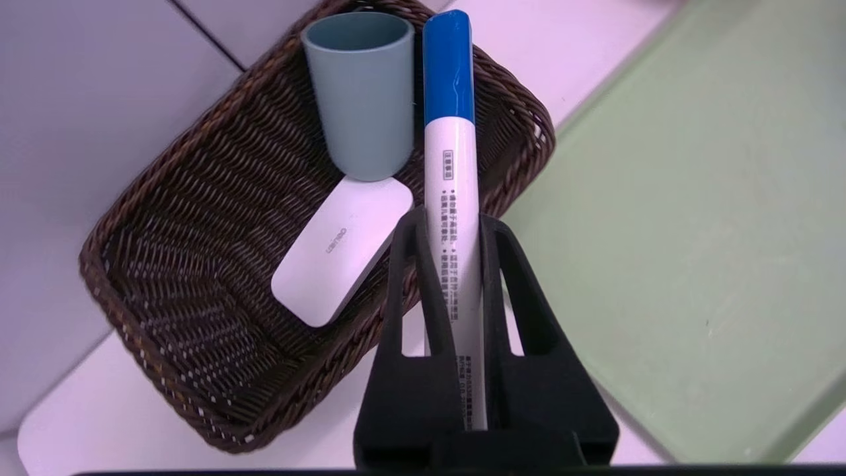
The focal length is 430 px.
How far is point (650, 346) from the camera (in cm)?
31.4
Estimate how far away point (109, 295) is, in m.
0.29
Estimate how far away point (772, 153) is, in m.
0.33
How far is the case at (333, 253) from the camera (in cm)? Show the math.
Actual span ≈ 13.0 cm
Endpoints: (291, 311), (390, 178)
Apparent span = √((390 - 291)² + (311 - 178)²) = 166 px
Distance from the camera = focal length · actual span / apparent span = 430 · 13.0 / 166 = 33.7 cm
